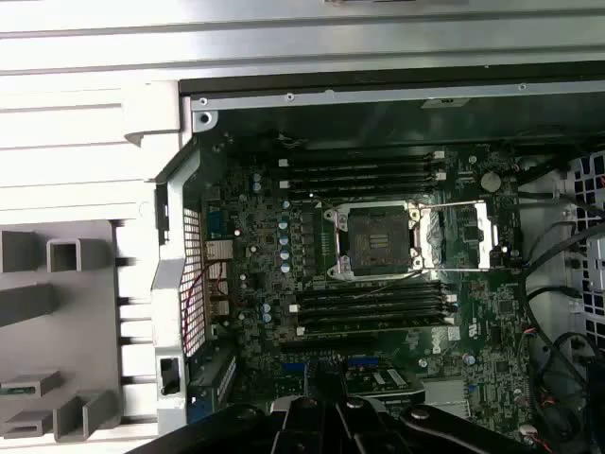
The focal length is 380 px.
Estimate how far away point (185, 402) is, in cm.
20.9
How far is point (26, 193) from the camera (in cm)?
37.9
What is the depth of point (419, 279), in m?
0.364
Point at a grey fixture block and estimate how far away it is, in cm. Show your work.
Pixel: (30, 302)
Opposite edges: (21, 286), (28, 319)
Span in pixels = √((28 − 21)² + (319 − 286)²) = 34 px
Real span ≈ 3.1 cm
Distance = focal length × real span / span in pixels = 380 × 3.1 / 34 = 34.6 cm
